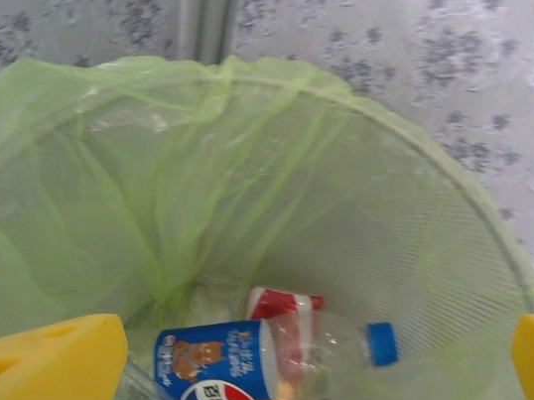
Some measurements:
The bin seen at x=437, y=229 is positioned to the gripper's right.
In the wrist view, the vertical jog that puts the tool tip in line with the blue-labelled bottle seen at x=278, y=348 is 6 inches down.
